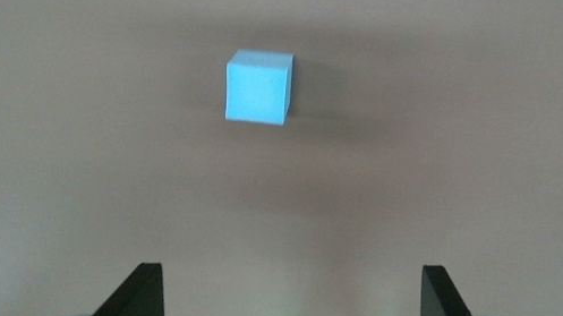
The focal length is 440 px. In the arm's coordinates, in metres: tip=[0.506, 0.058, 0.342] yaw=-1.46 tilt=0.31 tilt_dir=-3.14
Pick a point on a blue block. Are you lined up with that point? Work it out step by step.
Blue block: at (258, 75)
Spot straight below the gripper: (321, 43)
Gap right in the image ≈ -0.061 m
Gap up in the image ≈ -0.016 m
Image right, in the arm's axes = (cos(yaw), sin(yaw)) = (cos(-1.46), sin(-1.46)) = (0.111, -0.994)
Image up, in the arm's axes = (-sin(yaw), cos(yaw)) = (0.994, 0.111)
Move = gap right × image right + gap up × image up = -0.061 × (0.111, -0.994) + (-0.016) × (0.994, 0.111) = (-0.023, 0.059) m
Goal = tip + move = (0.506, 0.058) + (-0.023, 0.059) = (0.483, 0.117) m
Length of the move = √((-0.023)² + 0.059²) = 0.063 m
Lined up (within 0.02 m)? 0.063 ≥ 0.02, so no
